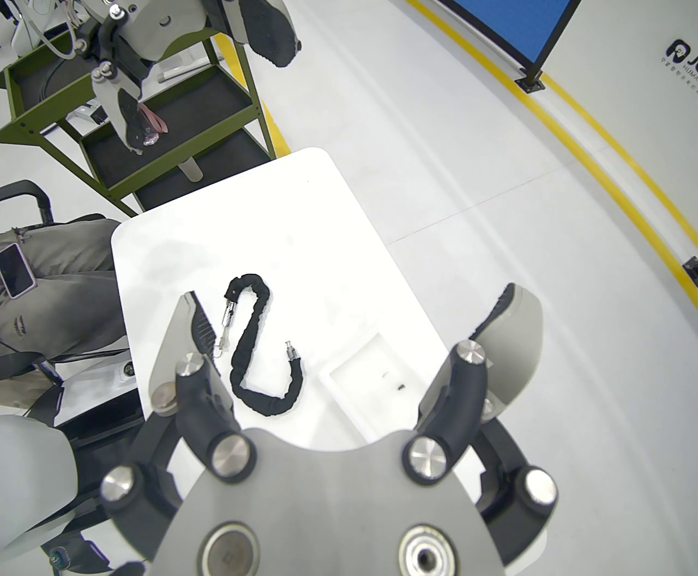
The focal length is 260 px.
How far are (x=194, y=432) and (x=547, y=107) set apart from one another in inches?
95.71

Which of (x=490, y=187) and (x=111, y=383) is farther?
(x=490, y=187)

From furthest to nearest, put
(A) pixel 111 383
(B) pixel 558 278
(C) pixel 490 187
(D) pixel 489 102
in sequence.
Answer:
(D) pixel 489 102 → (C) pixel 490 187 → (B) pixel 558 278 → (A) pixel 111 383

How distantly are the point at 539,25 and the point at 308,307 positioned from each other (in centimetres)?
226.8

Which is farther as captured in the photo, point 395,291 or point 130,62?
point 395,291

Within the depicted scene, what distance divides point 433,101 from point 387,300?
1665 millimetres

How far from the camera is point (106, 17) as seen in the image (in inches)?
5.54

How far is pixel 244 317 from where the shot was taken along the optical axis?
557mm

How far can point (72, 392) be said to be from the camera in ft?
2.481

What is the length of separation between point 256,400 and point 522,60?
2523 millimetres

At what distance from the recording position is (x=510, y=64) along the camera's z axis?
1.756 m

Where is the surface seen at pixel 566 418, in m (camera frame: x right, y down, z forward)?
(0.957, 0.583, 1.012)

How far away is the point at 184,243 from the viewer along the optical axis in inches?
24.33

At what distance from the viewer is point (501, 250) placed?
1.266 m

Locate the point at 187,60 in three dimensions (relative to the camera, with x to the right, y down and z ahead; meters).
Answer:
(-1.076, -1.557, 1.750)

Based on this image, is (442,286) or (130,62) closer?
(130,62)

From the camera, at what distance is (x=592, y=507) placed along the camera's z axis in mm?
895

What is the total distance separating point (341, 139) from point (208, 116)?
0.747 meters

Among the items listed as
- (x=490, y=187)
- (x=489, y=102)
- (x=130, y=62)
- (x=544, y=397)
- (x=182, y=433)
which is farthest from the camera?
(x=489, y=102)

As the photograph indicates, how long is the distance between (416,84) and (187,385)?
2.145m

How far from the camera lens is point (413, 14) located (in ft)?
6.502

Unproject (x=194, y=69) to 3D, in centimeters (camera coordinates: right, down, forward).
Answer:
(-102.3, -149.3, 175.8)

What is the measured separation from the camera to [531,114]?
62.57 inches
